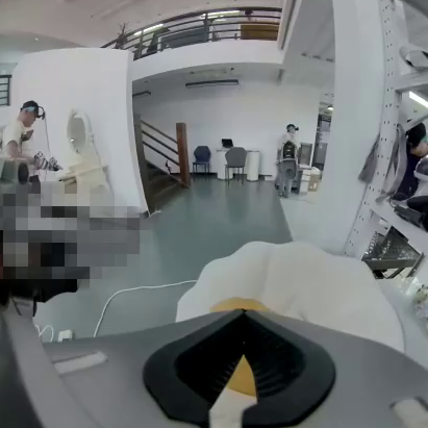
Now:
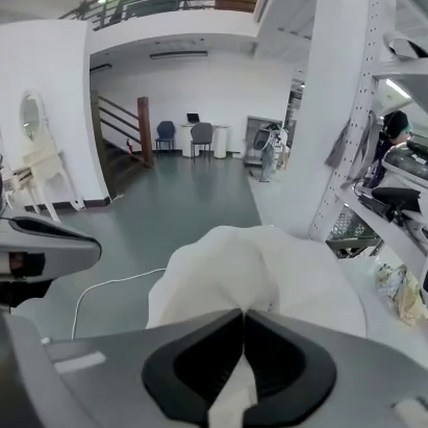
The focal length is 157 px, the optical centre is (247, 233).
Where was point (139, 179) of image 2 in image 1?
[176, 198]
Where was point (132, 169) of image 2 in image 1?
[171, 188]
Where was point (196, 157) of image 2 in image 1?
[230, 180]
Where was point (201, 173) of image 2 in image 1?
[235, 194]
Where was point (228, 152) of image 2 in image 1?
[260, 175]
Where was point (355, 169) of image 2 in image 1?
[389, 182]
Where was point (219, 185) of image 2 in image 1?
[251, 206]
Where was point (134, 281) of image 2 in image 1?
[164, 290]
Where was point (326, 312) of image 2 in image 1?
[362, 331]
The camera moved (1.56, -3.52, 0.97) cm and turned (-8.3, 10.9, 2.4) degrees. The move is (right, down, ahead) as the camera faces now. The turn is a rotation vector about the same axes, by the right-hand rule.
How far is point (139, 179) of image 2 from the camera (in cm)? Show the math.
In image 1: (176, 198)
Lens distortion: too large to triangulate
Estimated depth ≈ 204.5 cm
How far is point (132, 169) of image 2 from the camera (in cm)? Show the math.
In image 1: (171, 188)
Lens distortion: too large to triangulate
Estimated depth ≈ 207.0 cm
